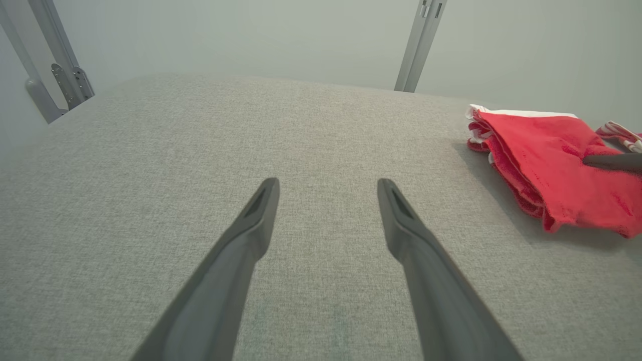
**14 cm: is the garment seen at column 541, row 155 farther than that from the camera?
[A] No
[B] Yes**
B

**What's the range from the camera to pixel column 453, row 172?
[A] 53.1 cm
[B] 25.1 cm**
B

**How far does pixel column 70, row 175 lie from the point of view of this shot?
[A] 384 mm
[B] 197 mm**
B

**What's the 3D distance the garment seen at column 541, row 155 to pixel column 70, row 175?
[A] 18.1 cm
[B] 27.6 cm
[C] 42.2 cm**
C

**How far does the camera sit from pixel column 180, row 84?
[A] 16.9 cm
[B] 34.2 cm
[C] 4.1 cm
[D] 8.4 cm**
B

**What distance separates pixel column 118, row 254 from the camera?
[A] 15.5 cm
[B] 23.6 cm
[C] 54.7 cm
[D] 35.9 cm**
A

